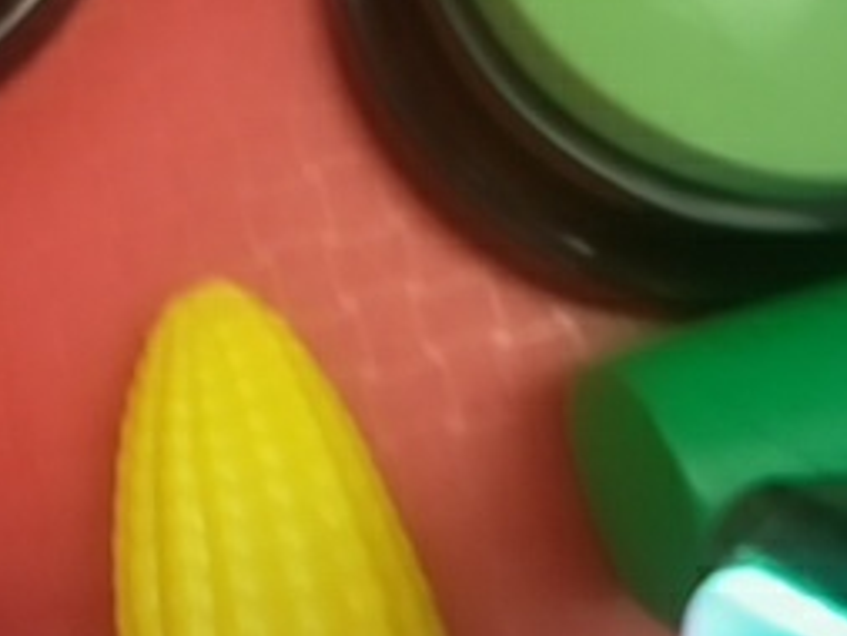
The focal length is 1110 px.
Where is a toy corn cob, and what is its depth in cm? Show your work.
Pixel: (269, 577)
Endpoints: (117, 521), (379, 481)
Size in the image = √((379 - 117)² + (521 - 481)²) = 265 px
Real size ≈ 2.5 cm
Distance = focal length · real size / size in the image = 1110 · 2.5 / 265 = 10.5 cm
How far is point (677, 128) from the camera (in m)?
0.10
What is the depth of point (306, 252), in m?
0.13
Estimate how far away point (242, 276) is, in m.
0.13
